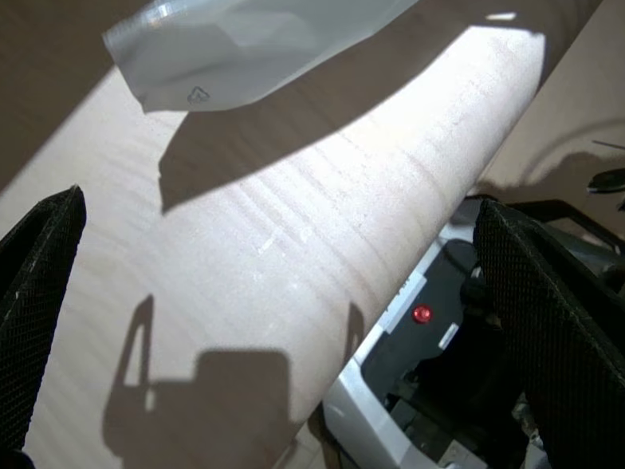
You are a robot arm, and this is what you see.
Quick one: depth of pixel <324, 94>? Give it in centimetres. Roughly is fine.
30

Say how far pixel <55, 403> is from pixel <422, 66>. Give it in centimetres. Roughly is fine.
27

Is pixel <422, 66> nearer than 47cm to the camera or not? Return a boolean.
True

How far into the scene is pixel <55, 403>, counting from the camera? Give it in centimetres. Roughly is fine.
24

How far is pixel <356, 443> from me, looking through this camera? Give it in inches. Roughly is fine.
29

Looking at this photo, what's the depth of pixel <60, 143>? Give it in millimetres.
272

